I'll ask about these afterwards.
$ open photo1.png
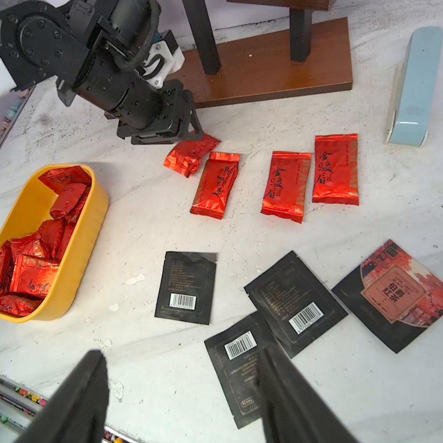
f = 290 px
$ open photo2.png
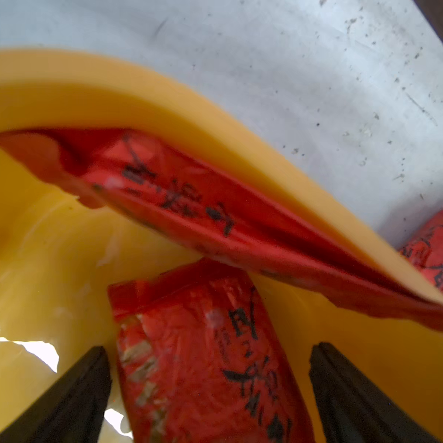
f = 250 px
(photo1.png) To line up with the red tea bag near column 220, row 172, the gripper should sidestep right.
